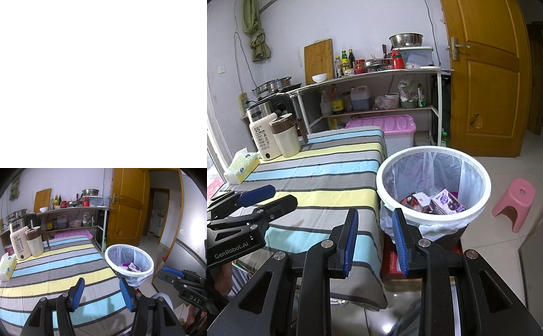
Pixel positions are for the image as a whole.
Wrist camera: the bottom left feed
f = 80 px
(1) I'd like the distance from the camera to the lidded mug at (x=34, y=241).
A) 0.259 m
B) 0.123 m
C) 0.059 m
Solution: A
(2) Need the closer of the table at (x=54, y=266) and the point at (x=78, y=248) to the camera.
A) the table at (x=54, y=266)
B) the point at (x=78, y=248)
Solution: A
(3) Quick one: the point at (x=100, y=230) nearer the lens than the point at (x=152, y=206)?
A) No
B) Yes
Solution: B
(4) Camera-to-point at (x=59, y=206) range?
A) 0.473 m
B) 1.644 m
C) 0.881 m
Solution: C
